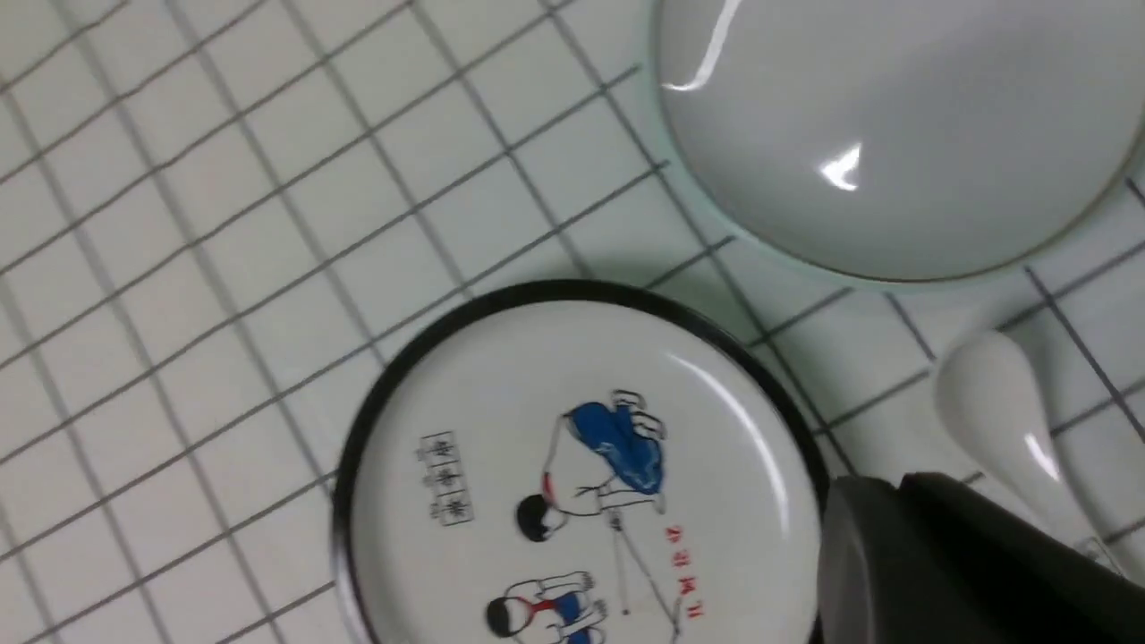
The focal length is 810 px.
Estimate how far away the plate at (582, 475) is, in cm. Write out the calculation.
Real size ≈ 17.9 cm
Opposite edges: (342, 462), (821, 462)
Size in pixels = 821 - 342 = 479 px
Distance from the camera = focal length × real size / size in pixels = 810 × 17.9 / 479 = 30.3 cm
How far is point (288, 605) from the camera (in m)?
0.34
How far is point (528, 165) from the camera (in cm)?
33.4
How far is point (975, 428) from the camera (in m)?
0.29
